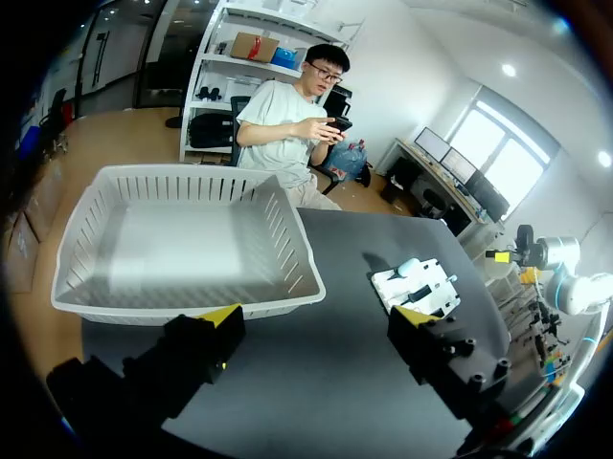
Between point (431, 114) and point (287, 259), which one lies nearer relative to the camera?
point (287, 259)

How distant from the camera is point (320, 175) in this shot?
7.297 feet

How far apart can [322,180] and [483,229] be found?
221.7 centimetres

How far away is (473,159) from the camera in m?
2.151

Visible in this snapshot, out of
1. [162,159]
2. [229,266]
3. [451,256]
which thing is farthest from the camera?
[162,159]

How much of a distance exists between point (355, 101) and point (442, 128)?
1.575 m

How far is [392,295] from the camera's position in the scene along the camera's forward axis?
1.173 ft

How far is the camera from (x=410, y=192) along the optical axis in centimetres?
286.0

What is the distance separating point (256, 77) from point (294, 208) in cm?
173.8

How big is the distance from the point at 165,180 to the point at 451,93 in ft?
11.846

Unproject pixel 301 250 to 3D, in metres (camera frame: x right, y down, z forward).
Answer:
(-0.018, 0.021, 0.259)

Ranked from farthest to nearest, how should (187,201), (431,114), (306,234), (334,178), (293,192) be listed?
(431,114) > (334,178) > (293,192) > (306,234) > (187,201)

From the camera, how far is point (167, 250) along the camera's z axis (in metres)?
0.240

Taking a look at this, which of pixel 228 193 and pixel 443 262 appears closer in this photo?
pixel 228 193

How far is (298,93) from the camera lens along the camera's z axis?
72.5cm

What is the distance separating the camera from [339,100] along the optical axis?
177.1 cm

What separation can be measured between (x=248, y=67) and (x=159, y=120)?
5.103 ft

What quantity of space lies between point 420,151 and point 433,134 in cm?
35.6

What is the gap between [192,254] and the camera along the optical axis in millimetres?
258

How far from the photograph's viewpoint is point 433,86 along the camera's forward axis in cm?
192.9

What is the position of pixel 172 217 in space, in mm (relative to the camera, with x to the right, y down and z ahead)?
(-240, -28, 277)

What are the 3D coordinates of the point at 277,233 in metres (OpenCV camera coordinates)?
(-0.059, 0.000, 0.310)

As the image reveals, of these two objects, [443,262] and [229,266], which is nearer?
[229,266]
